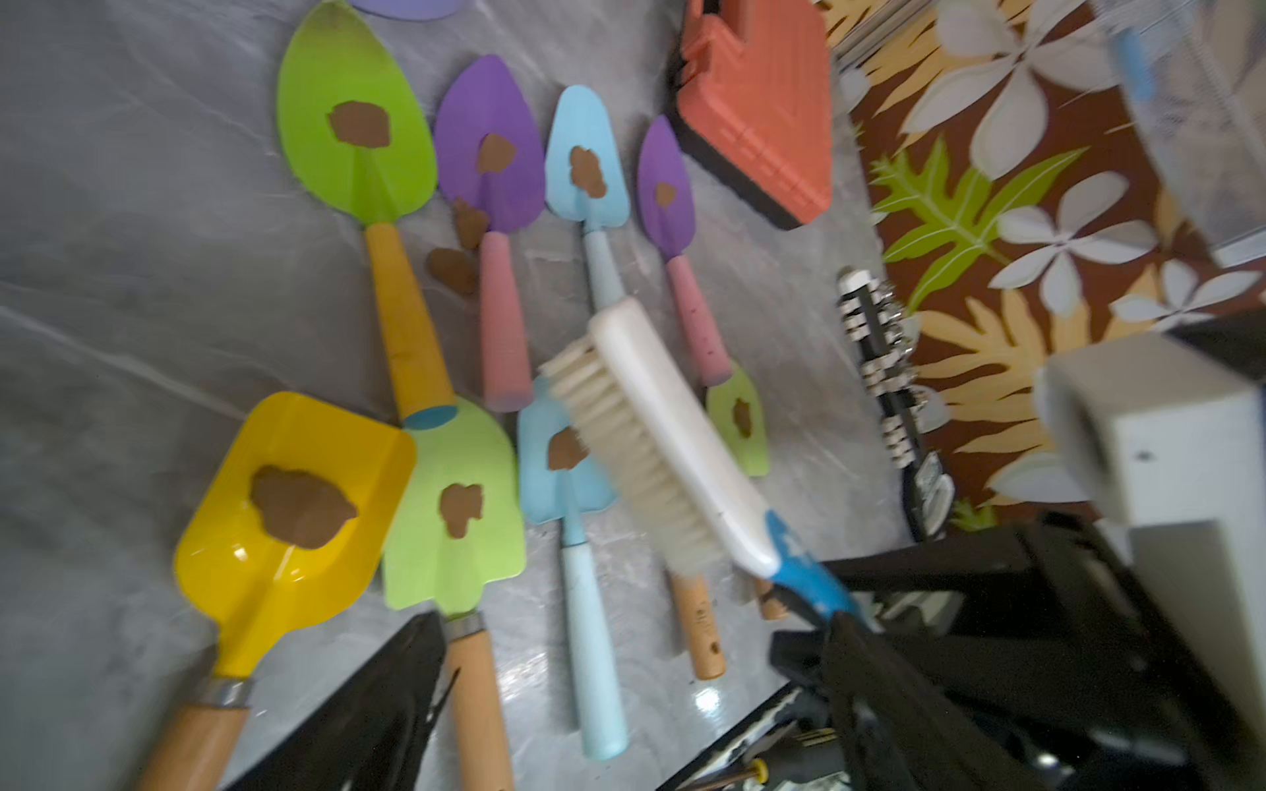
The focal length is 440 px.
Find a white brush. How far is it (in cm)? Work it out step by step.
Pixel: (617, 383)
Edges: (641, 524), (732, 459)
Span in the image = √((732 − 641)² + (524 − 459)²) = 112 px
Physical span ≈ 3.3 cm
Distance from the camera = focal length × physical span ÷ span in the image = 440 × 3.3 ÷ 112 = 13.0 cm
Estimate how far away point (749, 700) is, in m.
0.338
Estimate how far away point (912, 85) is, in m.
0.667
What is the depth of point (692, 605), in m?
0.289
